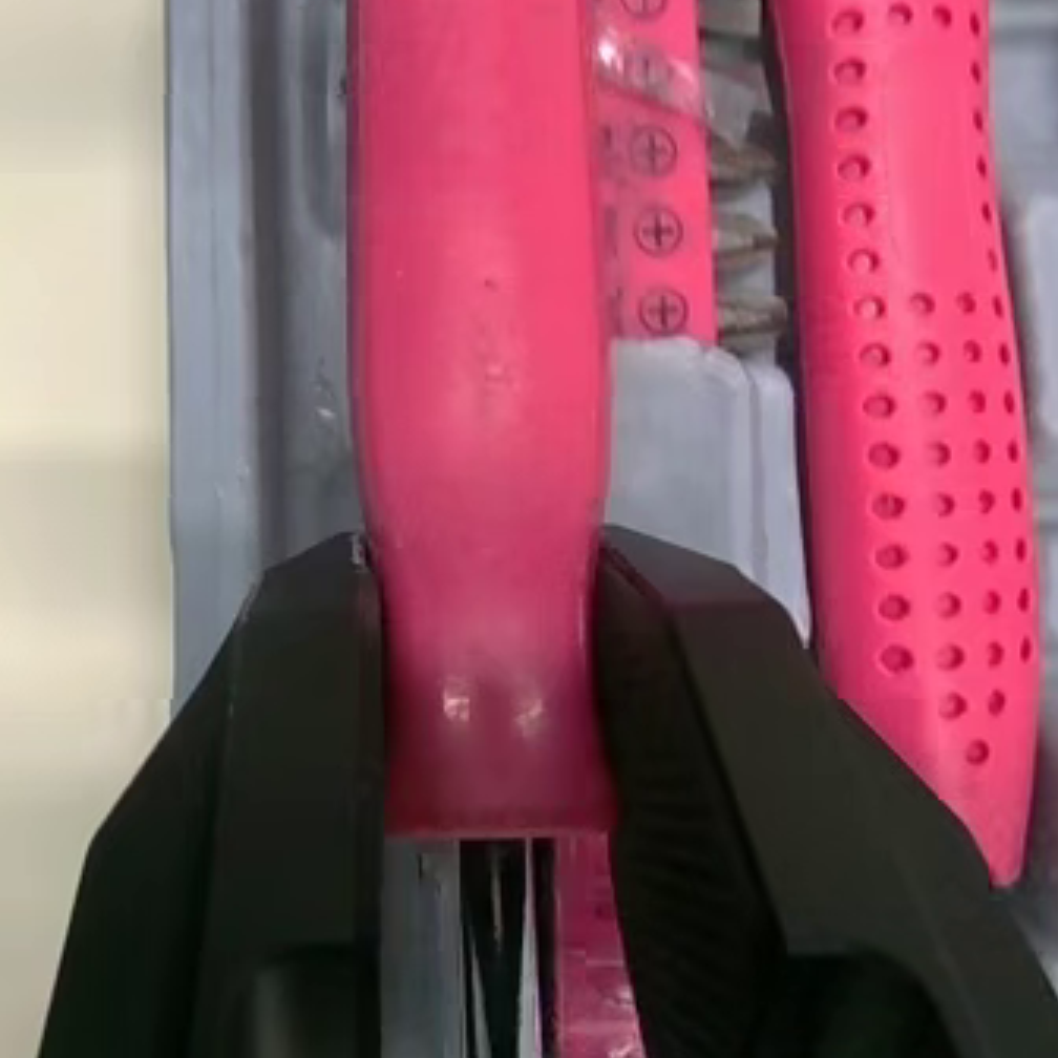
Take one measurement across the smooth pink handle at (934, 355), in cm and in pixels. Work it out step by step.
Physical size ≈ 1.9 cm
Edge pixels: (804, 364), (1014, 350)
Size in the image = √((1014 − 804)² + (364 − 350)²) = 210 px
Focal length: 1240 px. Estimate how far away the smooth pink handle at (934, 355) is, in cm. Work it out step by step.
Distance from the camera = focal length × physical size ÷ size in the image = 1240 × 1.9 ÷ 210 = 11.2 cm
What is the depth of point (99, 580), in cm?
12.6
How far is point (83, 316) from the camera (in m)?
0.13
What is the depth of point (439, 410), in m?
0.09
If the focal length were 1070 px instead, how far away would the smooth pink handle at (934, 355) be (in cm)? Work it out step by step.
Distance from the camera = focal length × physical size ÷ size in the image = 1070 × 1.9 ÷ 210 = 9.7 cm
